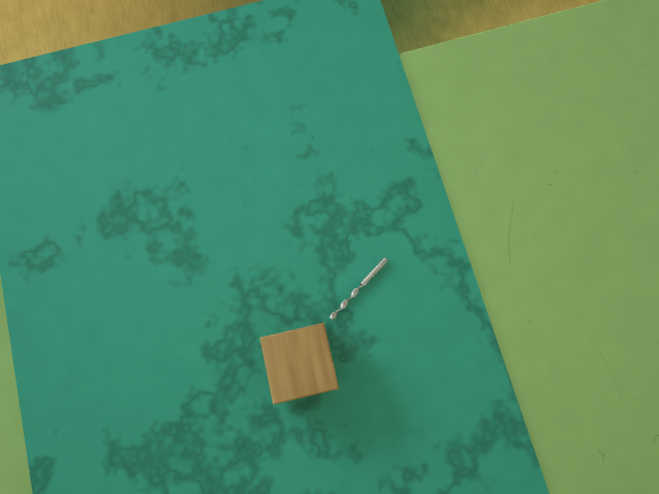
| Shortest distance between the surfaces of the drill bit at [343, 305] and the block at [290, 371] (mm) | 6 |
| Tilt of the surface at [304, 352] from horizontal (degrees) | 0 |
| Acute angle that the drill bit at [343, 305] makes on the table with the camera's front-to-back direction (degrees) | 44 |
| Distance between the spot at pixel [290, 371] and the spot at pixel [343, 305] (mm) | 65 |
